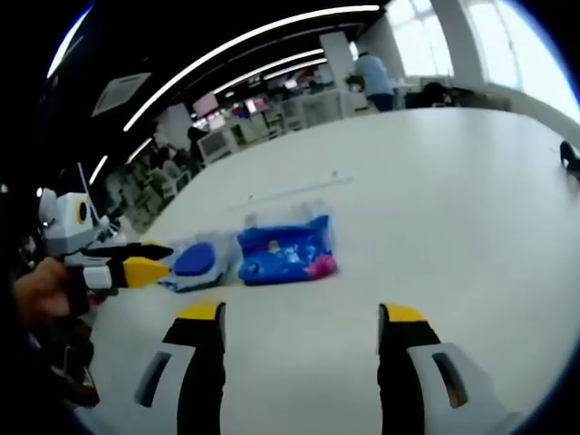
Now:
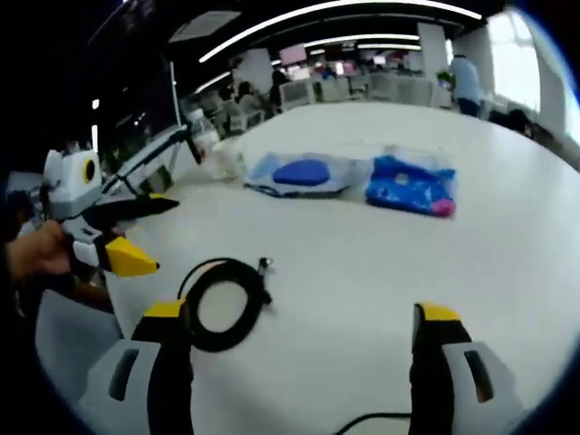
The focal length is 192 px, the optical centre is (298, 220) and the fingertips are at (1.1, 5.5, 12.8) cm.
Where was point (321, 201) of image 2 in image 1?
[211, 290]
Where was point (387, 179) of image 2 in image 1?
[260, 251]
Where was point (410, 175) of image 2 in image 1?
[282, 238]
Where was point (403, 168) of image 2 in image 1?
[271, 233]
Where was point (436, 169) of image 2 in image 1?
[309, 221]
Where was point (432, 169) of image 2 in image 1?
[304, 221]
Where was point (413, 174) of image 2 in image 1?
[286, 235]
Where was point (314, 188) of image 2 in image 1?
[202, 277]
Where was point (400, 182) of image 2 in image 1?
[272, 251]
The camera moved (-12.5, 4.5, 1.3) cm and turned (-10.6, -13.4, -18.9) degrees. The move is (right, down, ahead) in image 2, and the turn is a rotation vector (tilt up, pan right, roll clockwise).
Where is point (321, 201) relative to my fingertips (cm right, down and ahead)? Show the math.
In image 1: (211, 290)
Lens distortion: too large to triangulate
Depth ≈ 27.9 cm
Right of the camera = (x − centre x) × depth / focal length = (321 − 298) × 27.9 / 192 = 3.3 cm
Down from the camera = (y − centre y) × depth / focal length = (201 − 220) × 27.9 / 192 = -2.8 cm
Offset = (right, down, depth) − fingertips = (3.3, -2.8, 27.9) − (1.1, 5.5, 12.8) = (2.2, -8.3, 15.1) cm
If I closed now, would that point be between the fingertips? no
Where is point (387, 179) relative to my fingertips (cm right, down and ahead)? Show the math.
In image 1: (260, 251)
Lens distortion: too large to triangulate
Depth ≈ 25.2 cm
Right of the camera ≈ 12.8 cm
Down from the camera ≈ -5.9 cm
Offset = (right, down, depth) − fingertips = (12.8, -5.9, 25.2) − (1.1, 5.5, 12.8) = (11.7, -11.4, 12.4) cm
If I closed now, would that point be between the fingertips? no
